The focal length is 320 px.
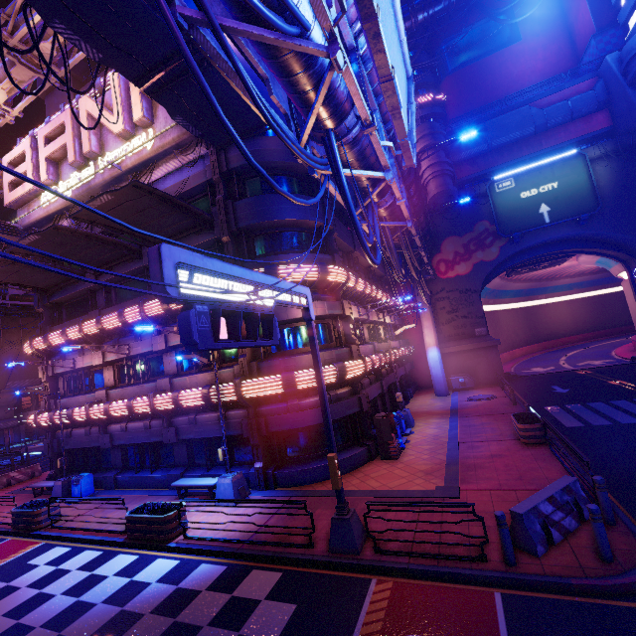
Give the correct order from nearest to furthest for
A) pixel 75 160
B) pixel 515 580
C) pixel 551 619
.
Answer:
pixel 551 619, pixel 515 580, pixel 75 160

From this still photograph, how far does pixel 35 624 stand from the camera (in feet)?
26.2

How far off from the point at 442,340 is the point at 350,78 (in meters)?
28.3

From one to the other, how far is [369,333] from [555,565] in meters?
16.8

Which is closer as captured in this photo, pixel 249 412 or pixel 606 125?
pixel 249 412

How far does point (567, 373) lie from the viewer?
29.1 metres

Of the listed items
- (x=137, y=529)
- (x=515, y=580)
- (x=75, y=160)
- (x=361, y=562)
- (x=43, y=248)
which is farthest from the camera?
(x=75, y=160)

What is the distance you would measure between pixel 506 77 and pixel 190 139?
4366 cm

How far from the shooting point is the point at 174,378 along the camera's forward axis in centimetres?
1628

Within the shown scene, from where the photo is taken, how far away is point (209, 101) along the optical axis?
4.91 m

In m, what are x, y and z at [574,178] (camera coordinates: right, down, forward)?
(21.94, -11.92, 27.16)

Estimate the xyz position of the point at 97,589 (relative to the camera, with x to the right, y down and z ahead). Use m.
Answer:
(-6.22, 7.68, 8.98)

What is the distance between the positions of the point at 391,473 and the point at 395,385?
13.7 meters

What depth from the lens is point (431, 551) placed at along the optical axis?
25.7 ft

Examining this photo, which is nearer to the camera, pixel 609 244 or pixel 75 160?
pixel 75 160

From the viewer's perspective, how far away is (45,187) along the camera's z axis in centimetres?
215

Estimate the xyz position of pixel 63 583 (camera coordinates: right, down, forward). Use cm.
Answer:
(-768, 801, 959)

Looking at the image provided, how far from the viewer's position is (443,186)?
27.8 meters

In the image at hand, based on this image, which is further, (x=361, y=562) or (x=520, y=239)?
(x=520, y=239)

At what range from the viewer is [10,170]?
6.54 feet

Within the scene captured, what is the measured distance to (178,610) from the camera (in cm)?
761

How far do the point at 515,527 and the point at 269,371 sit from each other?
9759 mm

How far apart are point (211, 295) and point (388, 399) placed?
20347 mm
